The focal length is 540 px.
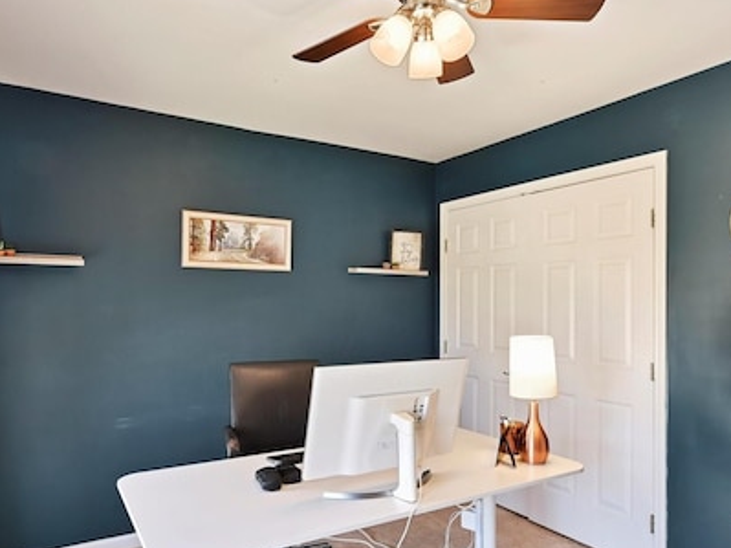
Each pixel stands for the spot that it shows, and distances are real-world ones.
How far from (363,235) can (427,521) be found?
1919mm

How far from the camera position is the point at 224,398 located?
10.4 feet

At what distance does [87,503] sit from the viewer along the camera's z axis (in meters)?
2.74

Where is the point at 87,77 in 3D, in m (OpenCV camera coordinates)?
(-1.34, -0.93, 2.59)

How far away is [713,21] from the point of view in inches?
84.9

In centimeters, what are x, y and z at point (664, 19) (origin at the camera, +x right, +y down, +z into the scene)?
(112, -95, 214)

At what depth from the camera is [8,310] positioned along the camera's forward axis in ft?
8.53

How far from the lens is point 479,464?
2040 mm

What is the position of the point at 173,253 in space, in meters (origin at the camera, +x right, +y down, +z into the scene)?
(-1.11, -0.11, 3.06)

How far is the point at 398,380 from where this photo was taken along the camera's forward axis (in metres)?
1.74

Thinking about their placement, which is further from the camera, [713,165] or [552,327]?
[552,327]

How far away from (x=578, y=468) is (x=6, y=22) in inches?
109

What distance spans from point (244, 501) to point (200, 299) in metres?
1.68

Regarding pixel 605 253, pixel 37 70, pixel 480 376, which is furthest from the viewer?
pixel 480 376

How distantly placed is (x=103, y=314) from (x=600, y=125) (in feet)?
9.48

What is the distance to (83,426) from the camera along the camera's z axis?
2.75m

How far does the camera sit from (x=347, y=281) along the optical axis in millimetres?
3722

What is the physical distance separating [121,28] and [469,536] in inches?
120

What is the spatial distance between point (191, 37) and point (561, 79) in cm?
171

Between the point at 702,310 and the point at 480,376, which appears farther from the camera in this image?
the point at 480,376

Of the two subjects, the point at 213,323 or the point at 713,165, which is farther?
the point at 213,323

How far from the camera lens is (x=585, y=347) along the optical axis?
9.95 ft

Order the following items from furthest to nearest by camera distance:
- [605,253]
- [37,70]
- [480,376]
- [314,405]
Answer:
[480,376] > [605,253] > [37,70] > [314,405]
